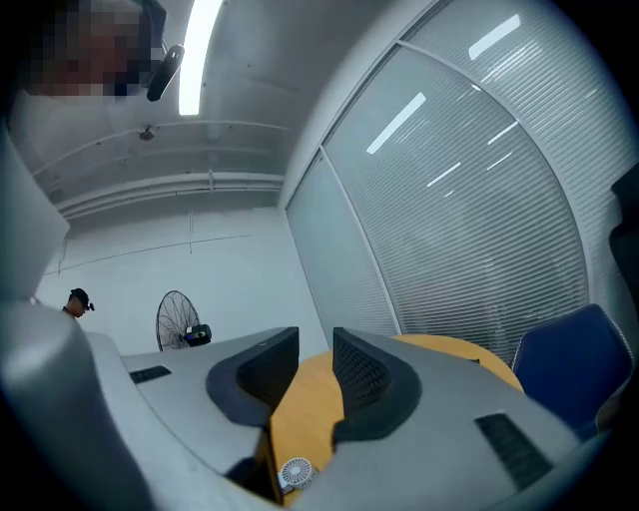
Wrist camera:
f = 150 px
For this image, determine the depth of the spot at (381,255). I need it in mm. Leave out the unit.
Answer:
981
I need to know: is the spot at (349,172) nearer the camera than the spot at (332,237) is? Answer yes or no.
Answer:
yes
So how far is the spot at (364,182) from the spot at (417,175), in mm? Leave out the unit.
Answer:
387
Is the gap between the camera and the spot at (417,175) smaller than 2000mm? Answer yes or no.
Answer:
yes
